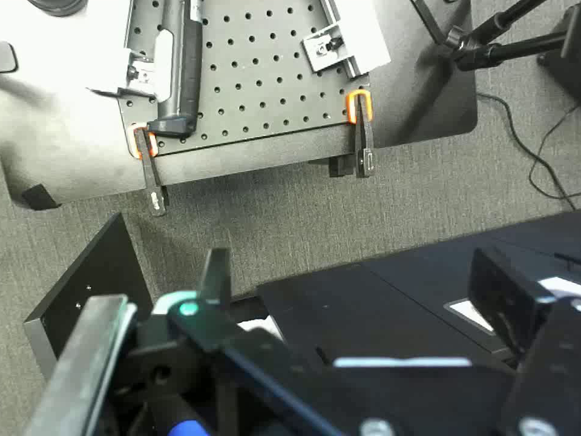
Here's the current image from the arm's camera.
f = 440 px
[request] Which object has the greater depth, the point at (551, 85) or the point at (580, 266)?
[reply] The point at (551, 85).
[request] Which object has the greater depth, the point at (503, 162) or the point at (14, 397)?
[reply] The point at (503, 162).
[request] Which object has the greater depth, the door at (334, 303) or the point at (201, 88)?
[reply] The door at (334, 303).
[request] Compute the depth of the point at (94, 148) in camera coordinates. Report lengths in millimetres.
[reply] 520 millimeters.
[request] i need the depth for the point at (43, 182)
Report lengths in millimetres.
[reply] 512 millimeters.
